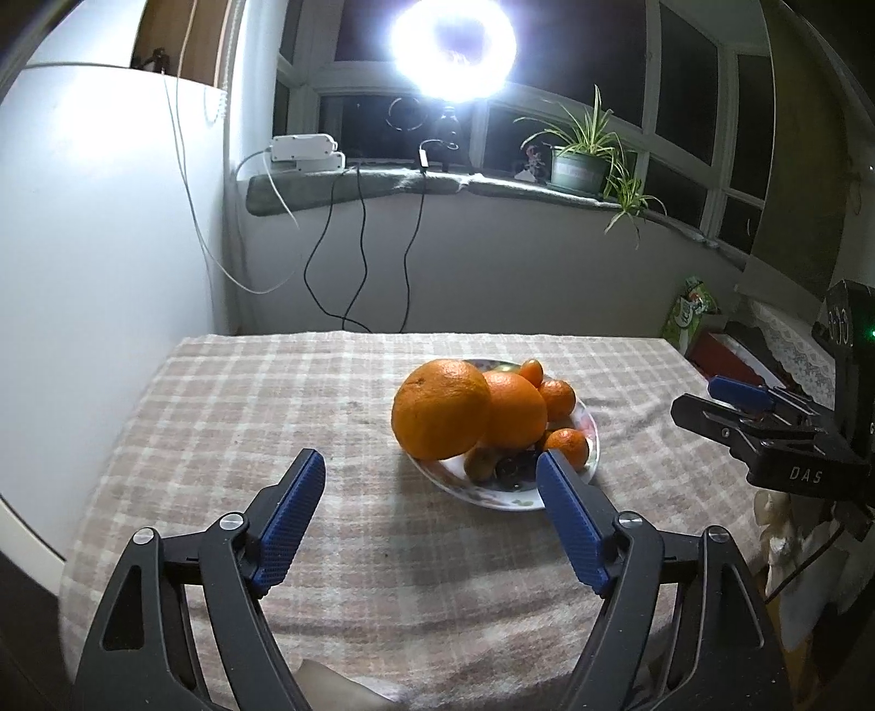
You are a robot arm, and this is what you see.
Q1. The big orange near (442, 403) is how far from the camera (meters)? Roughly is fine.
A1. ~0.21 m.

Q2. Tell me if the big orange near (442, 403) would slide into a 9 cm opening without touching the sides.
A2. Yes.

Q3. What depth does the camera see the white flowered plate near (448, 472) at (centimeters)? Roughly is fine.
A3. ~25 cm.

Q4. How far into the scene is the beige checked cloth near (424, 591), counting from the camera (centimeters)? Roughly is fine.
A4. ~18 cm.

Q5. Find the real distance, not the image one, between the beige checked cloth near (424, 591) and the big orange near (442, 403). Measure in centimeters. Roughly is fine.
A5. ~12 cm.

